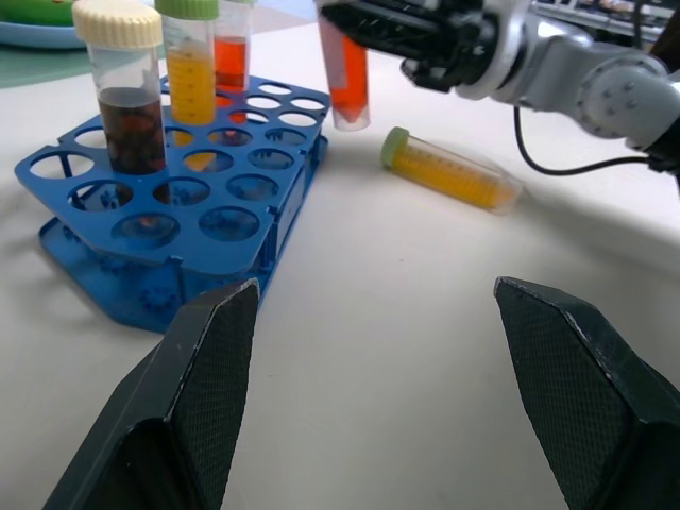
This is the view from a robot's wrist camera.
> Let me know the depth of the spot at 572,243.
[A] 315 mm
[B] 161 mm
[A] 315 mm
> Let me know the depth of the spot at 21,475.
[A] 141 mm
[B] 78 mm
[A] 141 mm
> Let me know the depth of the spot at 471,206.
[A] 200 mm
[B] 334 mm
[B] 334 mm
> Let me know the depth of the spot at 661,130.
[A] 752 mm
[B] 459 mm
[C] 280 mm
[C] 280 mm
> Let me know the depth of the spot at 252,289.
[A] 175 mm
[B] 303 mm
[C] 101 mm
[C] 101 mm
> Let me know the depth of the spot at 164,176.
[A] 55 mm
[B] 110 mm
[C] 223 mm
[D] 27 mm
[C] 223 mm
> what's the real distance the spot at 471,206 to the spot at 252,289
[A] 269 mm
[B] 131 mm
[A] 269 mm
> Range to the spot at 180,96?
[A] 145 mm
[B] 266 mm
[B] 266 mm
